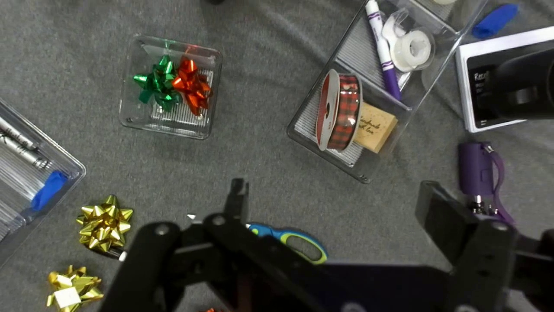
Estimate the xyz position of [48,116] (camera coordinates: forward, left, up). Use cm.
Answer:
(41.1, 29.5, 5.3)

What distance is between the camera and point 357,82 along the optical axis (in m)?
0.352

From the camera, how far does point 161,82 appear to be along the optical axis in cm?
36.6

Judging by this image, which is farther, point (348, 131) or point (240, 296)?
point (348, 131)

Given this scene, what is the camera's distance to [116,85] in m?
0.415

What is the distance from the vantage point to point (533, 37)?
447 mm

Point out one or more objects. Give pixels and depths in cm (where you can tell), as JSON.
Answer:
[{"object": "clear organizer", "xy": [294, 118]}, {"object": "green bow", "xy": [160, 82], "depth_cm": 36.5}, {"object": "small clear holder", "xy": [167, 131]}, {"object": "red bow", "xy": [193, 86], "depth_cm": 36.9}]

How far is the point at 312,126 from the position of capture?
44.1cm

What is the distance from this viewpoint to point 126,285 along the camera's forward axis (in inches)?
3.27

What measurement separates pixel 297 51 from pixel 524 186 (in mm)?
397

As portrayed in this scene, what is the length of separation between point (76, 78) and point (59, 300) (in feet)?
0.927

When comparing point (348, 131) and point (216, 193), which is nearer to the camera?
point (348, 131)

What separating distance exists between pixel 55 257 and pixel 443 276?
0.494m

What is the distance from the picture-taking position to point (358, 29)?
17.03 inches

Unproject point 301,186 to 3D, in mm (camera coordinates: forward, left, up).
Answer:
(450, -34, -41)

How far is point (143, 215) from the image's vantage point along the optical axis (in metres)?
0.434

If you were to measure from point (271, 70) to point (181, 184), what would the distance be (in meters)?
0.197

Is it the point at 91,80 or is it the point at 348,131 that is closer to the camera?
the point at 348,131
